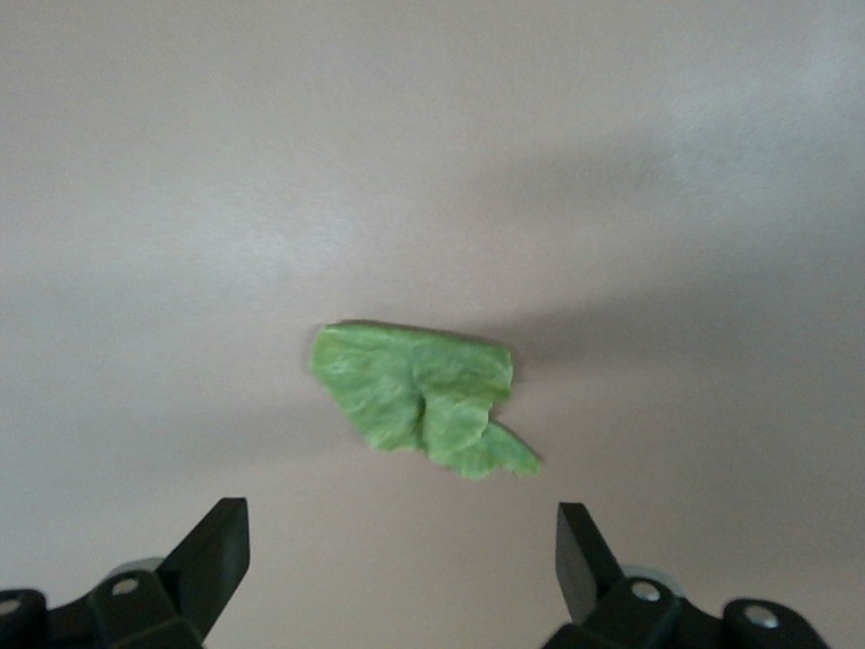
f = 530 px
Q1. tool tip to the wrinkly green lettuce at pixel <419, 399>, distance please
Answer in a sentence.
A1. That's about 5.7 inches.

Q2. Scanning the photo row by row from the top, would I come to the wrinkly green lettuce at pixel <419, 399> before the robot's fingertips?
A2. Yes.

